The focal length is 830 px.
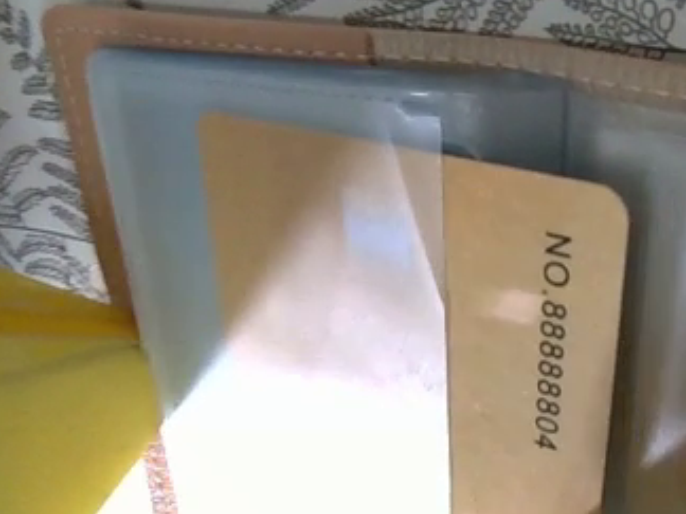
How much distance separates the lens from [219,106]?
0.102 metres

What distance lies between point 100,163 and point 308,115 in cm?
5.1

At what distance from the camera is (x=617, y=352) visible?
0.080 m

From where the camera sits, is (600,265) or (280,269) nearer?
(600,265)

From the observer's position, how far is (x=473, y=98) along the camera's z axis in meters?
0.078

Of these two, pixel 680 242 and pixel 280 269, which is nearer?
pixel 680 242

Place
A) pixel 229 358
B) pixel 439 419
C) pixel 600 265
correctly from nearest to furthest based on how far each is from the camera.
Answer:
pixel 600 265, pixel 439 419, pixel 229 358

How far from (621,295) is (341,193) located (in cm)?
3.3

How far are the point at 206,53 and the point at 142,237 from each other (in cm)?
2.9

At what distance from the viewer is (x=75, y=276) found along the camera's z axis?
16.1 centimetres

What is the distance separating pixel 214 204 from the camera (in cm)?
10.9

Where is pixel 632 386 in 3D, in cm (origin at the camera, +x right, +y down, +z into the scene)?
(3.2, 1.4, 8.8)

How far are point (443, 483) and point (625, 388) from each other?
0.026 metres

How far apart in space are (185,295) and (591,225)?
0.210 feet

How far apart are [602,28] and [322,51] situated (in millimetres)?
35

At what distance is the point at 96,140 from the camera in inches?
5.20

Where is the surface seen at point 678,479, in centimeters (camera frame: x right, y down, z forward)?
(3.8, 2.5, 8.9)

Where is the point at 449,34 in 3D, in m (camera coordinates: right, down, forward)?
(0.012, -0.025, 0.091)

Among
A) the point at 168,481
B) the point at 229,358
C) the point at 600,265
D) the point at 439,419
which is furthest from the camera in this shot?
the point at 168,481

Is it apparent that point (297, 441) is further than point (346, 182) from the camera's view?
Yes

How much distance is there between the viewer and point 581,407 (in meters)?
0.085

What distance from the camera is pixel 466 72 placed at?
0.279 ft

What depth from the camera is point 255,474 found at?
12.6 cm
